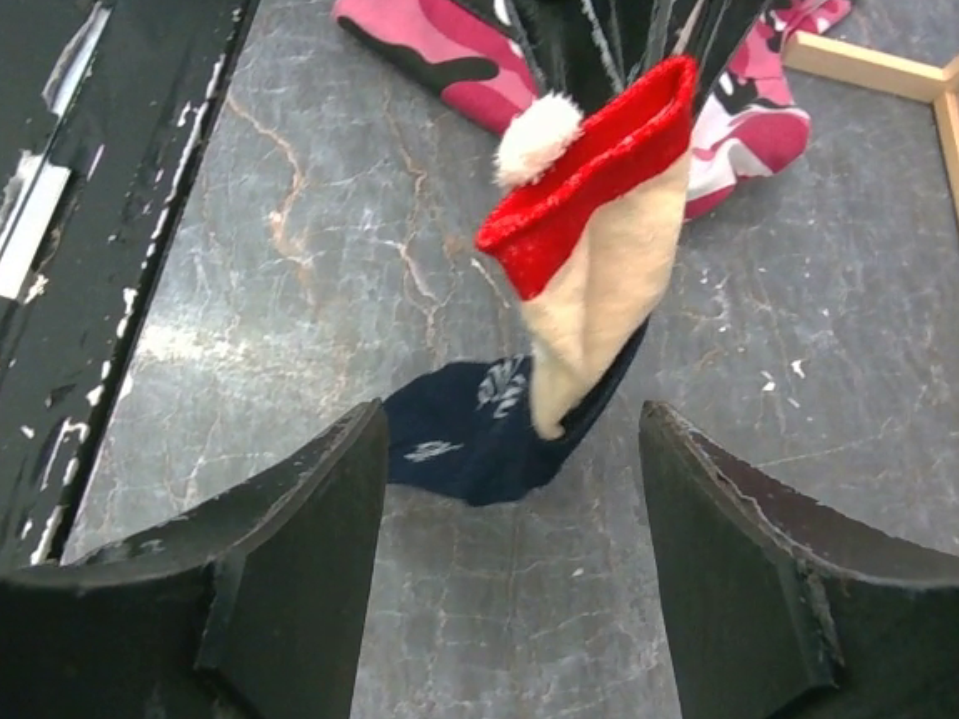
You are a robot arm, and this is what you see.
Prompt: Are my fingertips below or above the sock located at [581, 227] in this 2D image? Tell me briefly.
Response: In the 2D image, the fingertips are below the sock located at [581, 227].

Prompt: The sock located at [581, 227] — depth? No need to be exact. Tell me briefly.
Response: 152mm from the camera.

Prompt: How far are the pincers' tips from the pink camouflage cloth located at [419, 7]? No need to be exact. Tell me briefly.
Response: 332mm.

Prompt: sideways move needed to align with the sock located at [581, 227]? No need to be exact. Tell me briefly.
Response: Estimate: 14mm to the right.

